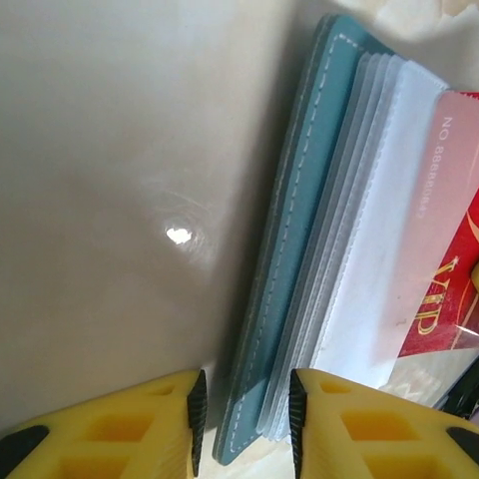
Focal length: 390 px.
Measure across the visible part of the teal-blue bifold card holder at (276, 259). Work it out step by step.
True span: about 10.8 cm
Edge pixels: (212, 451), (358, 24)
Apparent span = sqrt((358 - 212)^2 + (451 - 24)^2) = 451 px
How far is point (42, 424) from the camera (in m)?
0.06
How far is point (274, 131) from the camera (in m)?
0.08
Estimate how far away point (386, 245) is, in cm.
9.5
